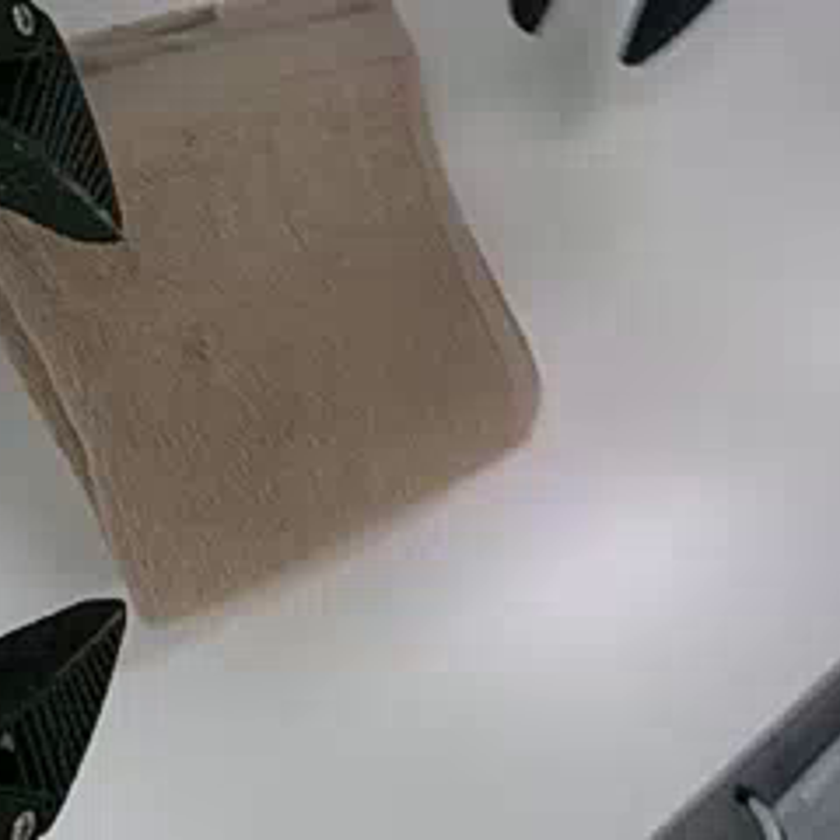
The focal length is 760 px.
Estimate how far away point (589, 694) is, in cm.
40.8
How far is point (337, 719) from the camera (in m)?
0.34
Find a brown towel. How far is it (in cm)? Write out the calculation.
Location: (274, 358)
Edge pixels: (30, 385), (439, 172)
Size in the image = sqrt((439 - 30)^2 + (385 - 172)^2) = 461 px
Real size: about 17.4 cm
Distance from the camera = focal length * real size / size in the image = 760 * 17.4 / 461 = 28.7 cm
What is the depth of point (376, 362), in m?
0.29
